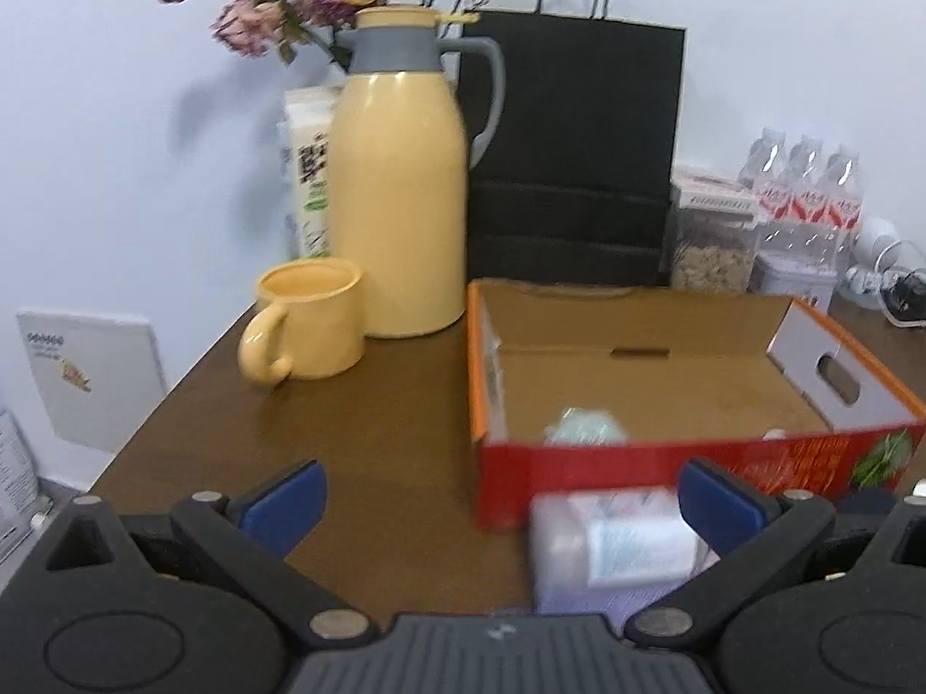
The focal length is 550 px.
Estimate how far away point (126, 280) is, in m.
0.809
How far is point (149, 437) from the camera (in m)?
0.361
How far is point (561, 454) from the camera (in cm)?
28.5
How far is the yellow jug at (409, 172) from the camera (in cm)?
50.7
